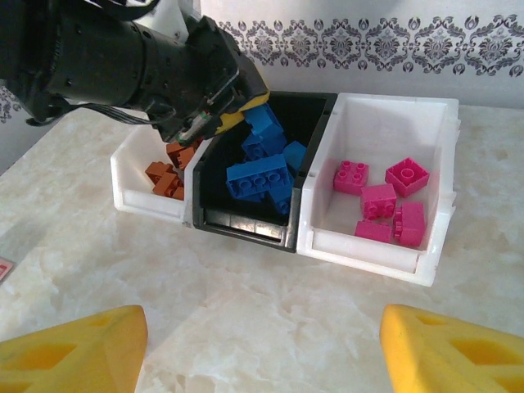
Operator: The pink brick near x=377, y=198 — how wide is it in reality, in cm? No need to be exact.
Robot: Best guess: 3 cm.
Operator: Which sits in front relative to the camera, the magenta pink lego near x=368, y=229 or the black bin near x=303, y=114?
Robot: The magenta pink lego is the nearer one.
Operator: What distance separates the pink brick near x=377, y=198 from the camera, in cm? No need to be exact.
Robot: 32 cm from the camera.
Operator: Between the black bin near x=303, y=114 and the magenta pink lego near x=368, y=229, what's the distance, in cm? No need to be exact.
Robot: About 17 cm apart.
